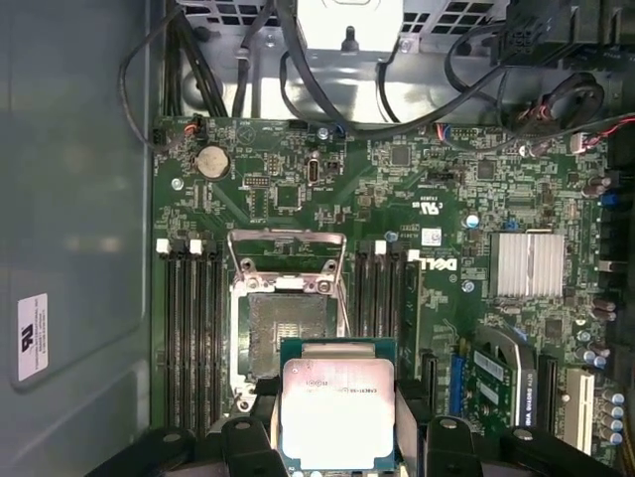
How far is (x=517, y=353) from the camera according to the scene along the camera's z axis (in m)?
0.20

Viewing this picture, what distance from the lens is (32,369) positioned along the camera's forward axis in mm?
151

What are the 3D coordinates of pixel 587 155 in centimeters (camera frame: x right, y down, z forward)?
(18.6, -6.0, 26.7)

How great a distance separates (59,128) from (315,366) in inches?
5.62

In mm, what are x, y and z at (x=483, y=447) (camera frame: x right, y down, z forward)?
(44, 53, 102)

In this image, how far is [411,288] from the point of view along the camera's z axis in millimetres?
246

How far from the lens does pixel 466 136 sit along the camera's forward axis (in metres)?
0.26

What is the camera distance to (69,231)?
17.3cm

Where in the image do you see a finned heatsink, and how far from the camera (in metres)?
(528,264), 0.258 metres

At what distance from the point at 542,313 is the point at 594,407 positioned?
7.8 cm

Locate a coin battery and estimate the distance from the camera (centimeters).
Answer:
(210, 160), 25.3 centimeters

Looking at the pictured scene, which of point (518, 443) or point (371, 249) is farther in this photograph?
point (371, 249)

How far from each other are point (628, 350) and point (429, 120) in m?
0.20

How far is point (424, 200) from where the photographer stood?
10.42 inches

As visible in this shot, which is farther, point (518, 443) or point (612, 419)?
point (612, 419)

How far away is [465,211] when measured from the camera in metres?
0.27

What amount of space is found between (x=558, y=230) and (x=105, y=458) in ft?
1.04

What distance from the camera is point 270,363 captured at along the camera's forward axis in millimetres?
262
